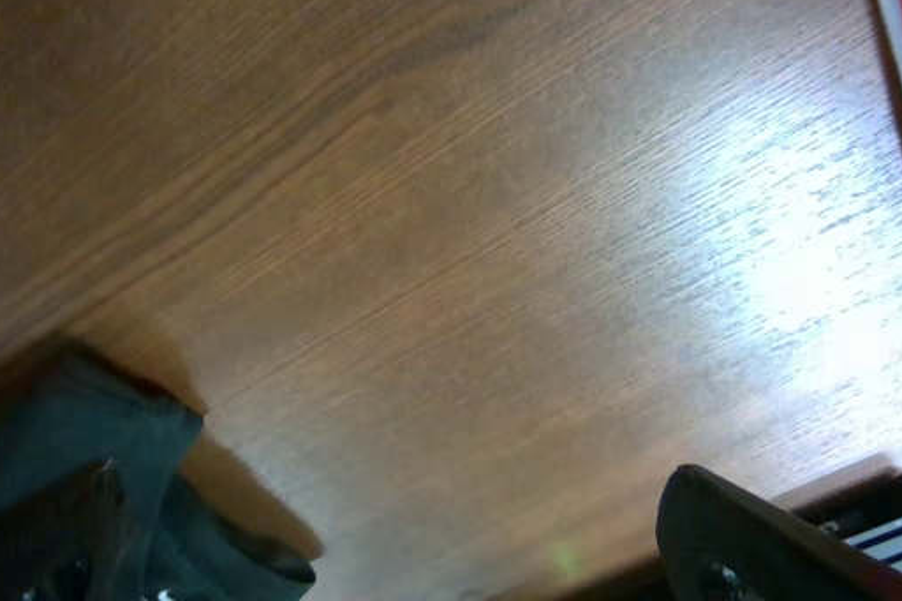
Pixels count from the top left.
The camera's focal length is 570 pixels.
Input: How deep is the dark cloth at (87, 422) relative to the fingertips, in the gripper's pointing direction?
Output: 16.0 cm
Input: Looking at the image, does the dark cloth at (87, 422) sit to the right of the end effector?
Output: no
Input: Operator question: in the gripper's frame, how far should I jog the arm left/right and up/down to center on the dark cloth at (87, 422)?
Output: left 15.6 cm, down 11.4 cm
